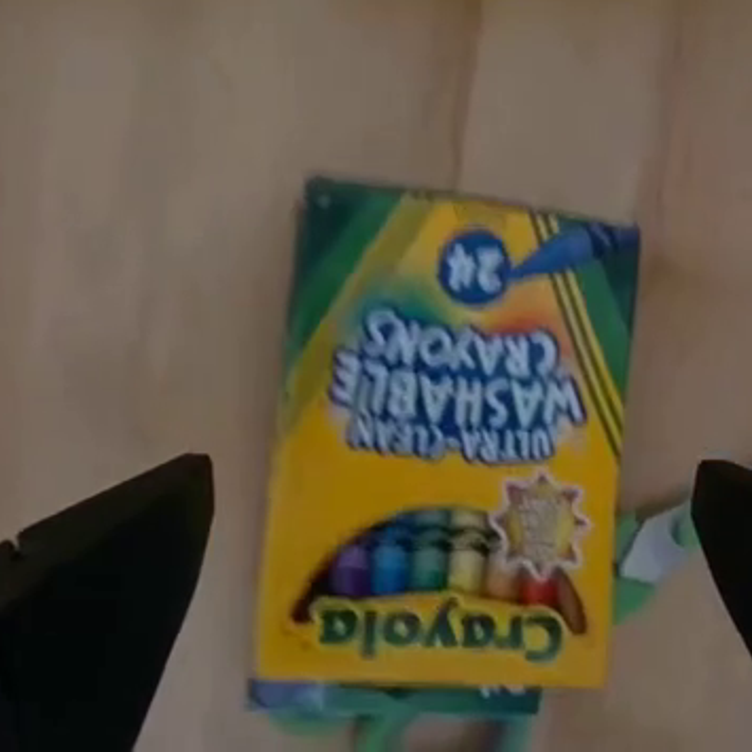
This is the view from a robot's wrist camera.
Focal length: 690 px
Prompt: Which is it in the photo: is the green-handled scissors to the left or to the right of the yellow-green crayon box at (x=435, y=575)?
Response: right

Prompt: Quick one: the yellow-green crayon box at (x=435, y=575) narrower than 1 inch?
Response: no

